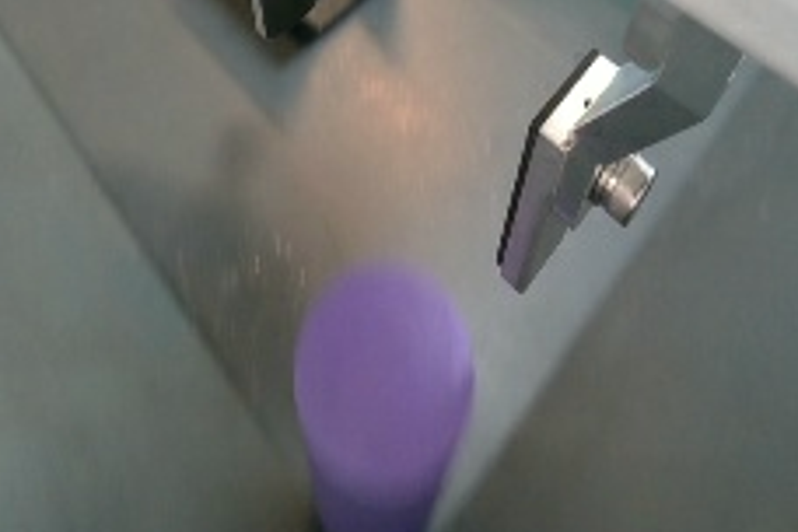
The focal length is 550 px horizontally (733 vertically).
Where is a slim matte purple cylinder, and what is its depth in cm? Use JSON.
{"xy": [383, 365], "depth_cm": 15.0}
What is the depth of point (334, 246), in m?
0.285
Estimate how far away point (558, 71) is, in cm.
34.0
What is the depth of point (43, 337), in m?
0.200
